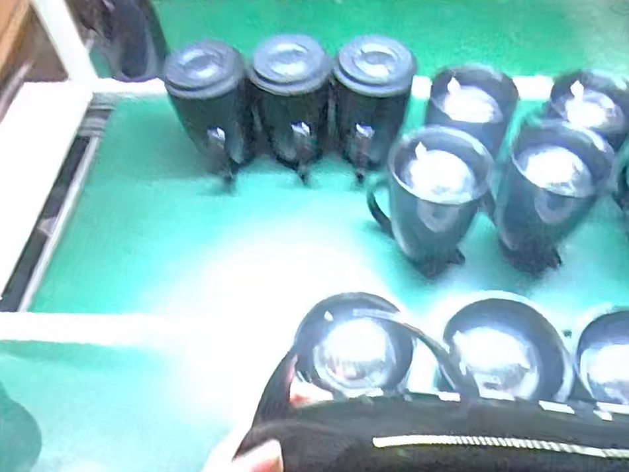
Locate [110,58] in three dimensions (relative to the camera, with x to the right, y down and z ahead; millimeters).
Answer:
(-388, -338, 1012)

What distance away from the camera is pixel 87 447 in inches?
26.32

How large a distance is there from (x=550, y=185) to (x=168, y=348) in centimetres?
56.7

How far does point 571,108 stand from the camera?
2.479 ft

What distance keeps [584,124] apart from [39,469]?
32.54 inches

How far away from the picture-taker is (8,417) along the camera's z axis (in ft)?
2.141

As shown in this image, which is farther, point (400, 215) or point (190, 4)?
point (190, 4)

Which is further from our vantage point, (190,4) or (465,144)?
(190,4)

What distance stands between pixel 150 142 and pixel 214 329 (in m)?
0.442

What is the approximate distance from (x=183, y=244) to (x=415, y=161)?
36.9cm

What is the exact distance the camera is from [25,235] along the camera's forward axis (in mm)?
834

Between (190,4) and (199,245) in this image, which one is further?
(190,4)

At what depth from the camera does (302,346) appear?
0.550 meters

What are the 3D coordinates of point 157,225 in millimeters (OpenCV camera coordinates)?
(-242, -16, 820)

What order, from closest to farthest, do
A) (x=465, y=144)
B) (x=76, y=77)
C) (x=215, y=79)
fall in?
(x=465, y=144) → (x=215, y=79) → (x=76, y=77)

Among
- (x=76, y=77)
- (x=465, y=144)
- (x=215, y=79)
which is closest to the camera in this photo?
(x=465, y=144)

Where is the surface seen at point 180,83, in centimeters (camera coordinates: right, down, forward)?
(-19.0, -21.5, 75.6)

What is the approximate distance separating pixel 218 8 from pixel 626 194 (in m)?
0.786

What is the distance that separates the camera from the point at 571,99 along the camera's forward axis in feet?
2.505

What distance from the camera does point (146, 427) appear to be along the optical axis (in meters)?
0.715

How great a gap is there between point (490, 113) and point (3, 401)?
73.8cm

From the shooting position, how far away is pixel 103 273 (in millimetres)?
796

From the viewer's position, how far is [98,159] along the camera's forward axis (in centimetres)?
101.5
